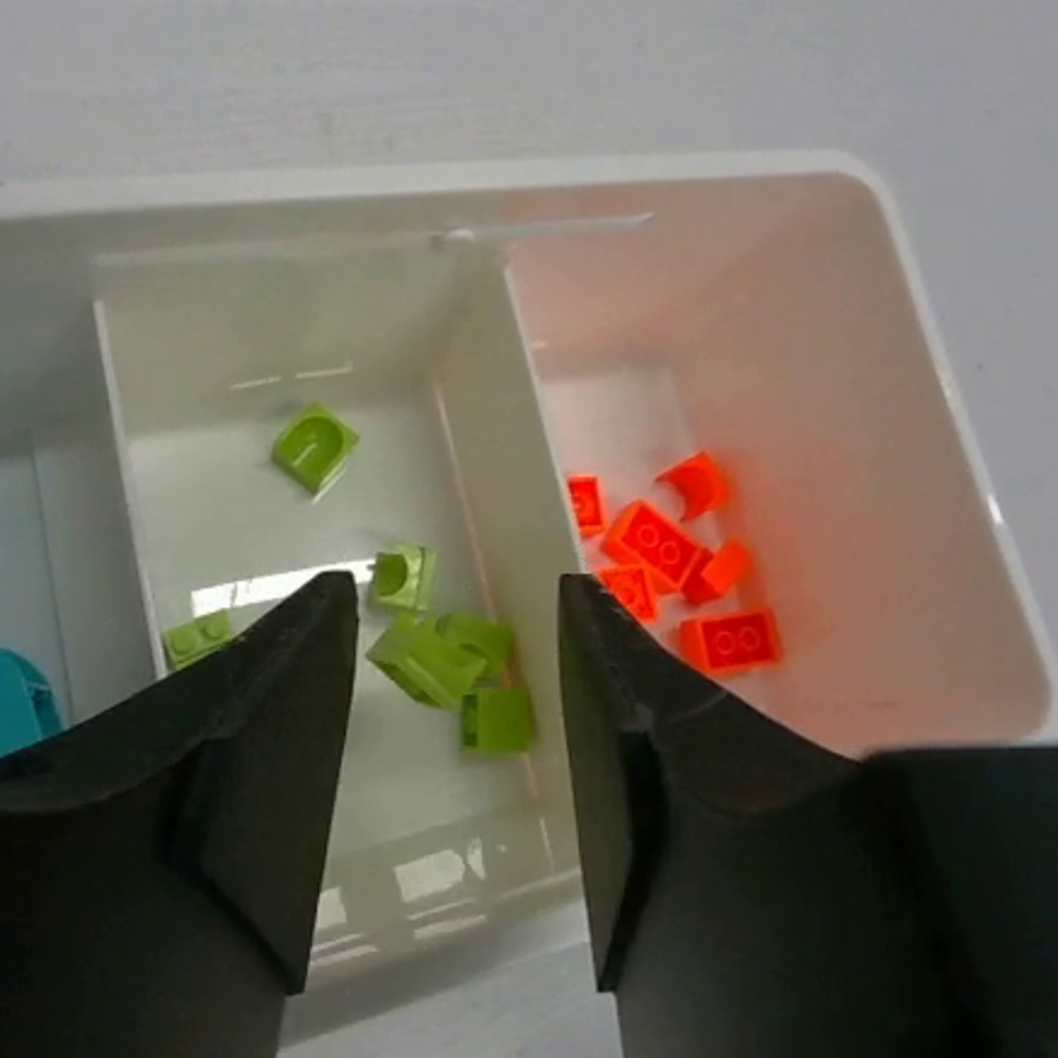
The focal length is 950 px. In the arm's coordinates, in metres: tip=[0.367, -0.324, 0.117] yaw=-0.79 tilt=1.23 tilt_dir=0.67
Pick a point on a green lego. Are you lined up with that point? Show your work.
Green lego: at (315, 446)
Spot straight below the gripper: (370, 671)
Offset right in the picture ≈ -0.017 m
Offset up in the picture ≈ 0.057 m
Picture right, in the arm's axes = (cos(yaw), sin(yaw)) = (cos(-0.79), sin(-0.79)) = (0.704, -0.710)
Picture up, in the arm's axes = (-sin(yaw), cos(yaw)) = (0.710, 0.704)
Move = offset right * picture right + offset up * picture up = -0.017 * (0.704, -0.710) + 0.057 * (0.710, 0.704) = (0.029, 0.052) m
New position = tip + move = (0.367, -0.324) + (0.029, 0.052) = (0.396, -0.272) m
Length of the move = sqrt(0.029^2 + 0.052^2) = 0.060 m
Lined up (within 0.02 m)? 0.060 >= 0.02, so no
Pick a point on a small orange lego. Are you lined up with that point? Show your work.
Small orange lego: at (698, 478)
Spot straight below the gripper: (370, 671)
Offset right in the picture ≈ 0.093 m
Offset up in the picture ≈ 0.058 m
Picture right, in the arm's axes = (cos(yaw), sin(yaw)) = (cos(-0.79), sin(-0.79)) = (0.704, -0.710)
Picture up, in the arm's axes = (-sin(yaw), cos(yaw)) = (0.710, 0.704)
Move = offset right * picture right + offset up * picture up = 0.093 * (0.704, -0.710) + 0.058 * (0.710, 0.704) = (0.107, -0.025) m
New position = tip + move = (0.367, -0.324) + (0.107, -0.025) = (0.474, -0.349) m
Length of the move = sqrt(0.107^2 + (-0.025)^2) = 0.110 m
Lined up (within 0.02 m)? 0.110 >= 0.02, so no
